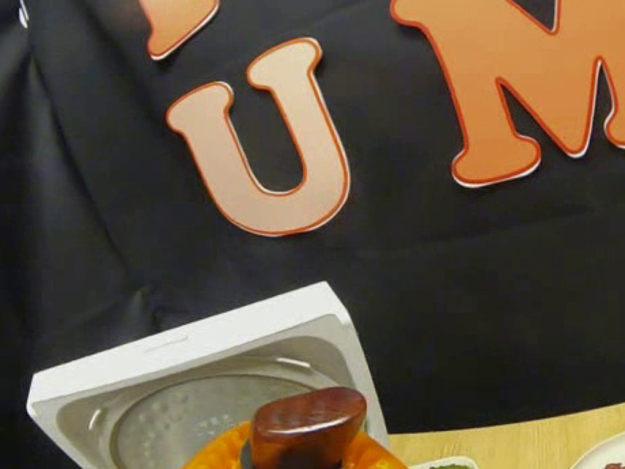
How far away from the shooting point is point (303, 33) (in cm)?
56.9

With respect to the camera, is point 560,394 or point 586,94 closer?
point 586,94

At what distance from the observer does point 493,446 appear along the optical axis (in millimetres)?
516

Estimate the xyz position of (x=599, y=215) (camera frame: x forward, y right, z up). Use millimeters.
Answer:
(492, 386, 25)

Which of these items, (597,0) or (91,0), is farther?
(91,0)

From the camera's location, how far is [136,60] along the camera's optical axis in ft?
2.33

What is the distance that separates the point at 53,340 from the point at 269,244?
45.1cm

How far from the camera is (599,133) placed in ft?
1.49

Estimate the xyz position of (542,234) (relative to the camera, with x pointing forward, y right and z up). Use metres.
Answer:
(0.536, 0.314, -0.002)

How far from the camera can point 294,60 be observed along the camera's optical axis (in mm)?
588

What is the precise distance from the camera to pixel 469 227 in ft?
1.90

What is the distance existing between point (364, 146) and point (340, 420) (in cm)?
53.6

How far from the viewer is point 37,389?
8.66 inches

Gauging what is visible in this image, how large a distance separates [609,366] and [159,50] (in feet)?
3.19

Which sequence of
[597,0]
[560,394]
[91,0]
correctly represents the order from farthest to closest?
[91,0] → [560,394] → [597,0]

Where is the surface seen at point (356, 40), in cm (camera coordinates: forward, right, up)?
(54.3, 6.4, 30.1)

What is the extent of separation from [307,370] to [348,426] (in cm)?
14.6

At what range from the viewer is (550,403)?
0.61 metres

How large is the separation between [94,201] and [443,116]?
2.356 ft

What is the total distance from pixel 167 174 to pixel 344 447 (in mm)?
743

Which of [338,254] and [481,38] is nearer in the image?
[481,38]

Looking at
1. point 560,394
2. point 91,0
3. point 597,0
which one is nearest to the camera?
point 597,0

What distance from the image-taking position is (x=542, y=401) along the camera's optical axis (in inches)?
24.17
